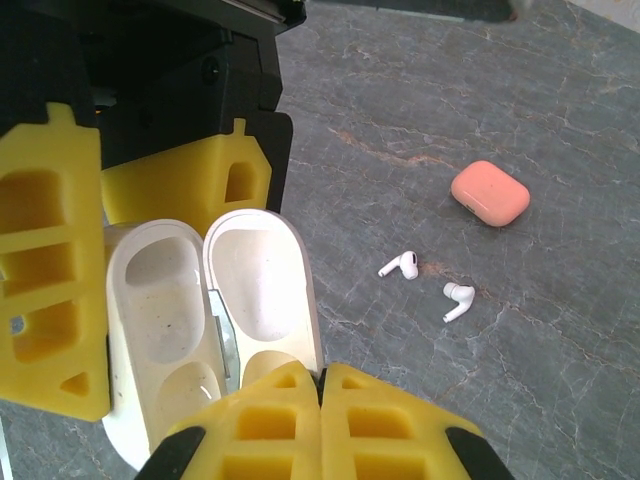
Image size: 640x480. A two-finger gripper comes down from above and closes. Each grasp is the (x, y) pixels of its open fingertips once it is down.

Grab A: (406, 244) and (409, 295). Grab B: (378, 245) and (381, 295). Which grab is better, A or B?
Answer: A

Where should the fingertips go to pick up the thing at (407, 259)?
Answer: [[369, 269], [427, 268]]

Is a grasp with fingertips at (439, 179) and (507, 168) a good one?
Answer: No

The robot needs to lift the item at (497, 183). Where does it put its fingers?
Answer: [[454, 172], [532, 219]]

